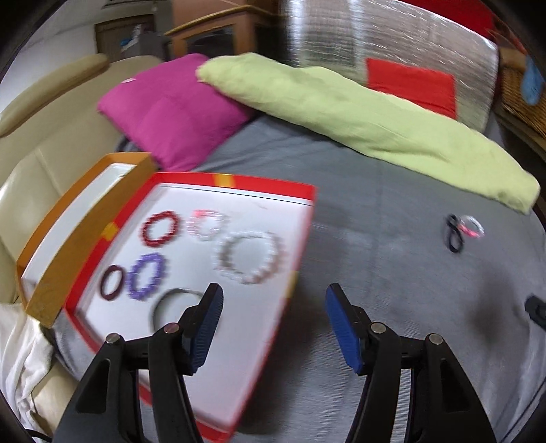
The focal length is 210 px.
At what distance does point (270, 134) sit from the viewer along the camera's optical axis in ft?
1.348

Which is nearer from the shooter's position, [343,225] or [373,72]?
[343,225]

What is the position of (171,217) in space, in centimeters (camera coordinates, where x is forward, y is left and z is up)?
(25.3, 13.3, 2.2)

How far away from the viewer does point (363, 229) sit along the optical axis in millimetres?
233

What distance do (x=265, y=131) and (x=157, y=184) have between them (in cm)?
24.6

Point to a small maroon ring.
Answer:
(111, 283)

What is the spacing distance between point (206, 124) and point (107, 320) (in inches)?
14.92

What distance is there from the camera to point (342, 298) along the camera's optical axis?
0.318 ft

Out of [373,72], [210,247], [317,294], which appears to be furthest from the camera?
[373,72]

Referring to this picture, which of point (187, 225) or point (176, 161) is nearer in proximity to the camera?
point (187, 225)

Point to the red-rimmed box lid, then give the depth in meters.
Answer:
[239,179], 0.261 meters

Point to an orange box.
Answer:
(68,245)

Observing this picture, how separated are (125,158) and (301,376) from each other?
47.6cm

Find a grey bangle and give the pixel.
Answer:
(170, 306)

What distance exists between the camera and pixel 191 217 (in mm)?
254

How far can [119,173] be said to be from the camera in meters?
0.356

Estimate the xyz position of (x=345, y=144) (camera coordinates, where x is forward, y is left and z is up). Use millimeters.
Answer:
(360, -139, 172)

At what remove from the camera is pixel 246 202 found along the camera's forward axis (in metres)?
0.262

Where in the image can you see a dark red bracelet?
[160,228]

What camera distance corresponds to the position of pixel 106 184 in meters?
0.340

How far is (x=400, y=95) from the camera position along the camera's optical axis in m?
0.564

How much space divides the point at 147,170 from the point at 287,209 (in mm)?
265
